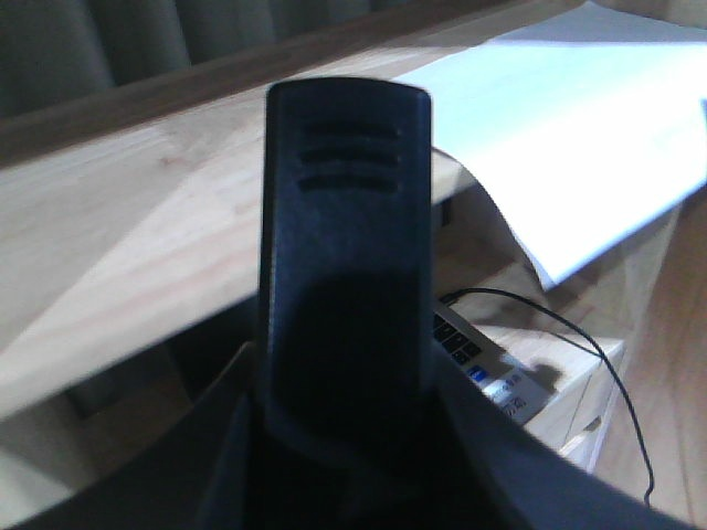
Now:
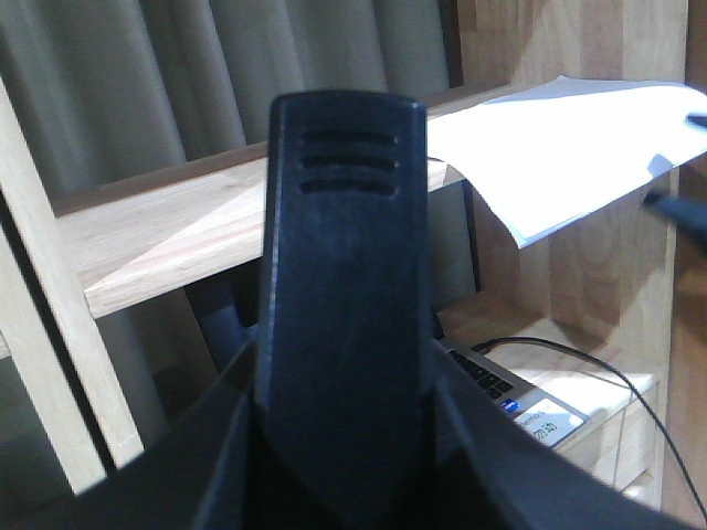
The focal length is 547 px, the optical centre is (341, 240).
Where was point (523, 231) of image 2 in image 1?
[550, 271]
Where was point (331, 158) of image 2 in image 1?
moved
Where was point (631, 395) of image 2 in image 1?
[599, 363]
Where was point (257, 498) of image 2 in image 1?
on the gripper
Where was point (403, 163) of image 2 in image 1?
moved
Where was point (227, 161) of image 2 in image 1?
[162, 102]
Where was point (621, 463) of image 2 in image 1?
[577, 418]
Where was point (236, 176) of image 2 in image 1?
[176, 137]
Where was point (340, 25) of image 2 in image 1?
out of view
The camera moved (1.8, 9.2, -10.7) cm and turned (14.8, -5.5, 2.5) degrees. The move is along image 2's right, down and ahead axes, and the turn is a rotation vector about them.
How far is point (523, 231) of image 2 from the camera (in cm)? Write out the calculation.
Match in image 1: (550, 271)
Lens distortion: small
Without the rotation = (550, 271) rotated by (-14.8, 5.5, -2.5) degrees = (630, 412)
Disparity in y = 412 - 231 = 181 px
Pixels from centre = 412 - 240 = 172 px
Depth = (focal length × move down - pixels from centre × move ahead) / disparity = (547 × 9.2 - 172 × (-10.7)) / 181 = (5032.4 - (-1840.4)) / 181 = 6872.8 / 181 = 38.0 cm
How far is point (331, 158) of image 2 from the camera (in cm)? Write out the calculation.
Match in image 1: it moved, so can't triangulate
Depth ≈ 9.8 cm
